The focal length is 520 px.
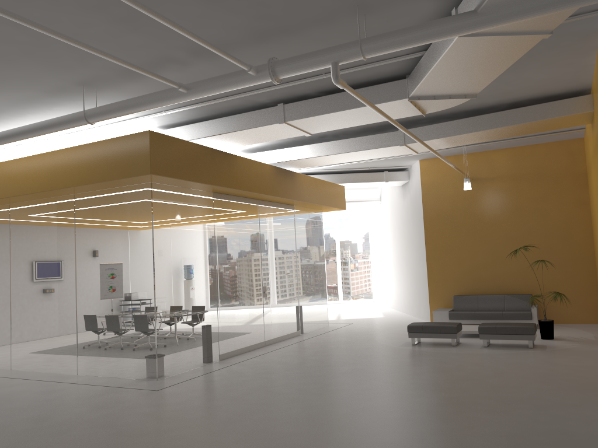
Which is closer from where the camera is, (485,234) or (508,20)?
(508,20)

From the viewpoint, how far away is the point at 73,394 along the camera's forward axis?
25.7ft

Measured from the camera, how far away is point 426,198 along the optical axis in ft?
46.9

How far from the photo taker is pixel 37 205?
10.0 m

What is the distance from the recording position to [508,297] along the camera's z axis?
1286 centimetres

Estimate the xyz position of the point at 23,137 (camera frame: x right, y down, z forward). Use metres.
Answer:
(-4.32, -1.35, 8.10)

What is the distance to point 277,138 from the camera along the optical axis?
9526 mm

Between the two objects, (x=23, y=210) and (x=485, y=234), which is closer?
(x=23, y=210)

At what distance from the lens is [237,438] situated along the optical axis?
17.7 ft

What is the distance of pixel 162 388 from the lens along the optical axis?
791 centimetres

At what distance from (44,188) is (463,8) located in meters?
7.46

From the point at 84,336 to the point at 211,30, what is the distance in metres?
6.10

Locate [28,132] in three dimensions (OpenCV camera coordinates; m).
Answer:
(-4.16, -1.41, 7.97)

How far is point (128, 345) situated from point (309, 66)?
18.7 ft

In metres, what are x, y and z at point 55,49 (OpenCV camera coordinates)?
(-2.92, -2.10, 6.21)

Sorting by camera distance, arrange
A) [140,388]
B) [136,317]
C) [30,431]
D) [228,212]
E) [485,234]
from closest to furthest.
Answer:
[30,431] < [140,388] < [136,317] < [228,212] < [485,234]

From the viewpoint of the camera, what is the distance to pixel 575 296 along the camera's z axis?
41.1ft

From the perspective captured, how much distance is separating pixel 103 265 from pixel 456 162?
30.8ft

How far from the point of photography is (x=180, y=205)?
9.33 m

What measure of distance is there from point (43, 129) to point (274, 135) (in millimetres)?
3709

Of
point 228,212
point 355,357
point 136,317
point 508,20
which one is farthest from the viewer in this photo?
point 228,212

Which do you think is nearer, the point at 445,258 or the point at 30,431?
the point at 30,431

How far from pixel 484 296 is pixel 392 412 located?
7.95 m
